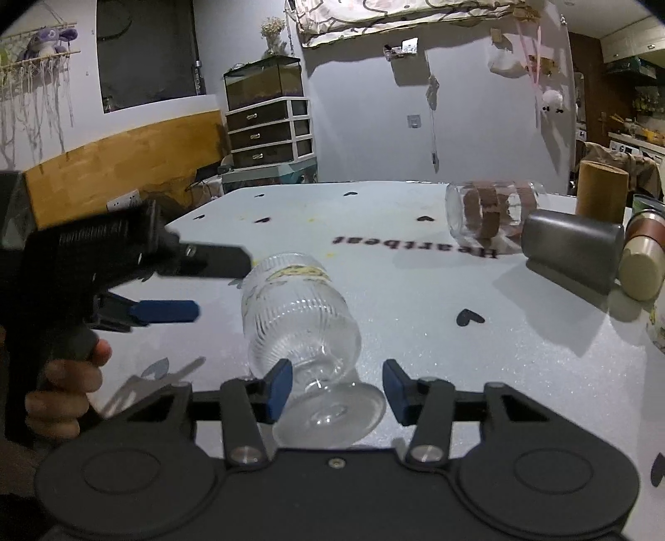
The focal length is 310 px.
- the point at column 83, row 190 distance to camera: 0.797 meters.
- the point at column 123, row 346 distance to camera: 0.256 meters.
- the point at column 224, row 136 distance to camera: 1.402 meters.
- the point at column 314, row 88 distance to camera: 1.118 meters.
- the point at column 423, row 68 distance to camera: 0.913 meters.
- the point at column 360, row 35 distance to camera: 0.894 meters.
